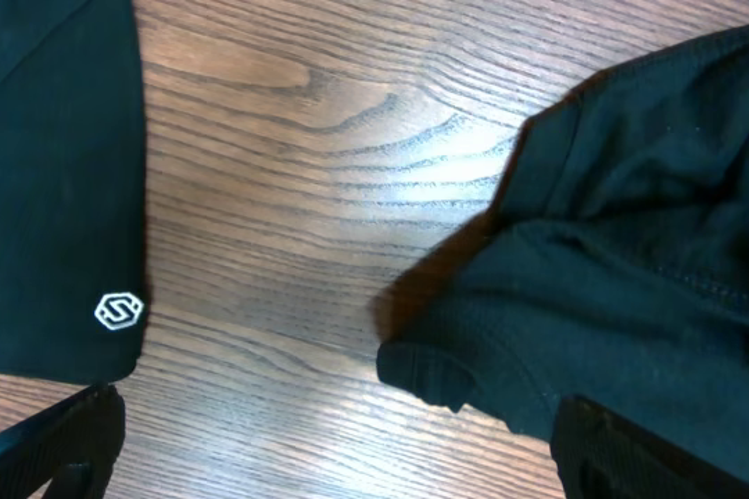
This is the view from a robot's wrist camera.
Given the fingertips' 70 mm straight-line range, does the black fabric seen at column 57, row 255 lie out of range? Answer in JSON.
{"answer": true}

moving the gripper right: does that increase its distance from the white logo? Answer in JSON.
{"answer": true}

